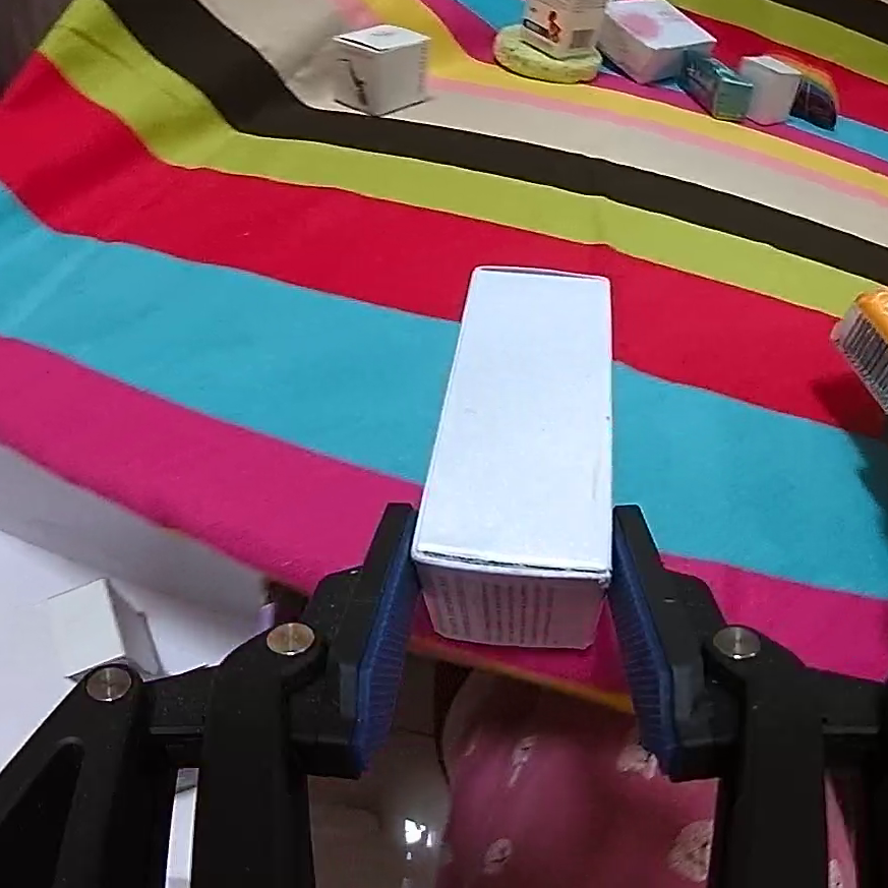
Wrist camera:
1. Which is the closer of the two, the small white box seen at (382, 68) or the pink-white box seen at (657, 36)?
the small white box
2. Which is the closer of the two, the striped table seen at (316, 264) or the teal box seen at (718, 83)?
the striped table
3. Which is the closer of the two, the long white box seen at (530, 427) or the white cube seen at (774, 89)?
the long white box
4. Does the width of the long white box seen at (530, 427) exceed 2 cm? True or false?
true
